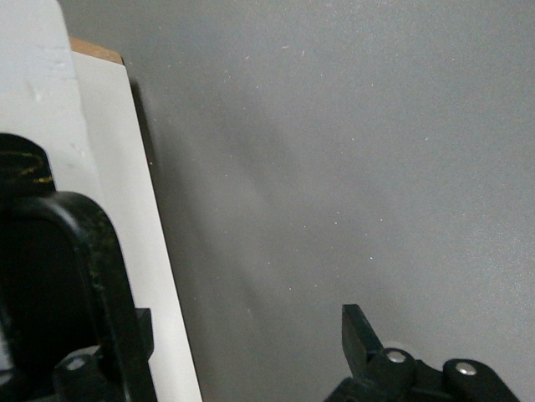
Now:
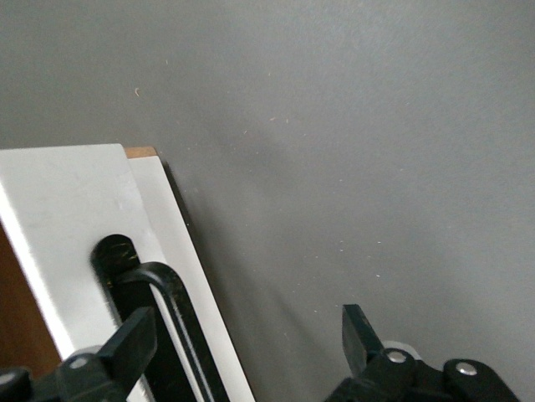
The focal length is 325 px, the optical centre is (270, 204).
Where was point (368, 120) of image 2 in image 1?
[402, 71]
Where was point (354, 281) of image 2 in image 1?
[343, 261]
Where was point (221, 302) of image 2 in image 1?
[178, 265]
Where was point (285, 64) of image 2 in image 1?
out of view
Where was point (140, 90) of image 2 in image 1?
out of view
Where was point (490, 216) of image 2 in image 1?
[512, 210]
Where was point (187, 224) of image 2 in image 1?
[150, 165]
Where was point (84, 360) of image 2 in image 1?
on the gripper
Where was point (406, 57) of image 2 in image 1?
out of view
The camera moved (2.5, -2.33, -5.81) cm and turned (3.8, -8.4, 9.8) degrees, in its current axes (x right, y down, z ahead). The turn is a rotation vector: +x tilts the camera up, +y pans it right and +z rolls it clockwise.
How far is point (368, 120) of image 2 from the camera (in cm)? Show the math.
Match in image 1: (402, 71)
Lens distortion: small
Without the rotation = (402, 71) rotated by (-3.8, 8.4, -9.8) degrees = (432, 62)
Shift in x = 432 - 368 = 64 px
Pixels from centre = 432 - 270 = 162 px
Depth = (focal length * move right - pixels from centre * move ahead) / shift = (325 * 2.5 - 162 * (-5.81)) / 64 = (812.5 - (-941.22)) / 64 = 1753.72 / 64 = 27.4 cm
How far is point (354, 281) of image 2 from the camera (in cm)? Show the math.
Match in image 1: (343, 261)
Lens distortion: small
Without the rotation = (343, 261) rotated by (-3.8, 8.4, -9.8) degrees = (408, 268)
Shift in x = 408 - 354 = 54 px
Pixels from centre = 408 - 270 = 138 px
Depth = (focal length * move right - pixels from centre * move ahead) / shift = (325 * 2.5 - 138 * (-5.81)) / 54 = (812.5 - (-801.78)) / 54 = 1614.28 / 54 = 29.9 cm
